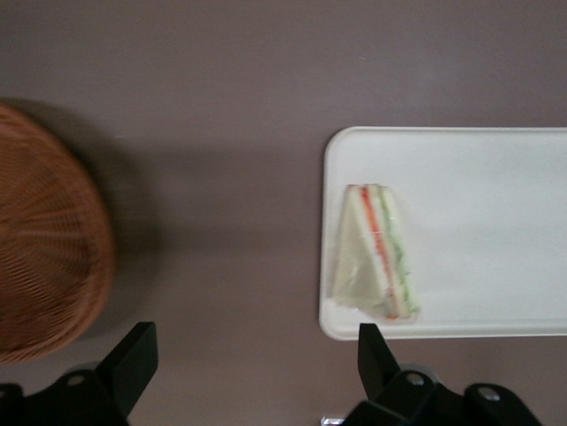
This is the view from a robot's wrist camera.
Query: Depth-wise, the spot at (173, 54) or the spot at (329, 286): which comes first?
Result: spot at (173, 54)
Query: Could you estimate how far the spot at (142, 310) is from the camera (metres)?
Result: 0.433
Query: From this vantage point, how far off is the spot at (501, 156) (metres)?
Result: 0.389
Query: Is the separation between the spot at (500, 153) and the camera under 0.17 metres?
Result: No
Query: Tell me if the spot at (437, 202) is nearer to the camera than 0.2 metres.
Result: No
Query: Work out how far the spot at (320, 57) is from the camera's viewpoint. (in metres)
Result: 0.357
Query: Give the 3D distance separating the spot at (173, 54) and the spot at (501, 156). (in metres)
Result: 0.377
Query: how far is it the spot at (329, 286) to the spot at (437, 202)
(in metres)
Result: 0.163
